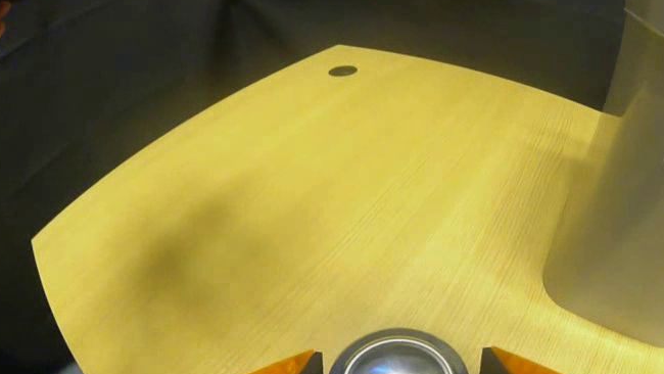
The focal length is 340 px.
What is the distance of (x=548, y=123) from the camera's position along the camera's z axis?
0.379 metres

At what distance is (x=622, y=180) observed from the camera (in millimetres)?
117

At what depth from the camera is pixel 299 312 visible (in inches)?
9.41

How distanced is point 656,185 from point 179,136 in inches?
22.80

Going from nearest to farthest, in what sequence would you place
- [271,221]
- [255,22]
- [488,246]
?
1. [488,246]
2. [271,221]
3. [255,22]

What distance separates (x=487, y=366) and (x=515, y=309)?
112 millimetres

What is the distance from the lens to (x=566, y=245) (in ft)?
0.592

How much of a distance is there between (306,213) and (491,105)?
1.052ft

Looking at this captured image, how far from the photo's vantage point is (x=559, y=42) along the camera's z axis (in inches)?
16.52

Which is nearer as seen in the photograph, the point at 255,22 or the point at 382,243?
the point at 382,243

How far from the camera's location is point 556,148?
33.7 centimetres

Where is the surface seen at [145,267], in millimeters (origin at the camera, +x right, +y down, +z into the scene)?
(-207, 88, 304)

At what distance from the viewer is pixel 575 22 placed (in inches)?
14.76

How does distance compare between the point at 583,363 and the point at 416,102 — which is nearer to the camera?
the point at 583,363

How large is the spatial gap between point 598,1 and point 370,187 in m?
0.517

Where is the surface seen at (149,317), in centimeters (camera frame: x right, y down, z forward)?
(-18.3, 12.9, 25.5)

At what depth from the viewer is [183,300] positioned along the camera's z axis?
0.265 meters

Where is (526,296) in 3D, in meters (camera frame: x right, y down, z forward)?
(0.150, 0.097, 0.210)

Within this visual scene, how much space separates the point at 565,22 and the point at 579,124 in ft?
0.732

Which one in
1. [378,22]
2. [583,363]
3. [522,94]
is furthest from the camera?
[378,22]

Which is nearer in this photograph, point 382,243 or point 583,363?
point 583,363

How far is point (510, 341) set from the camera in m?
0.185

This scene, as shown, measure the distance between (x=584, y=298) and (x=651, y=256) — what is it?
0.076 metres
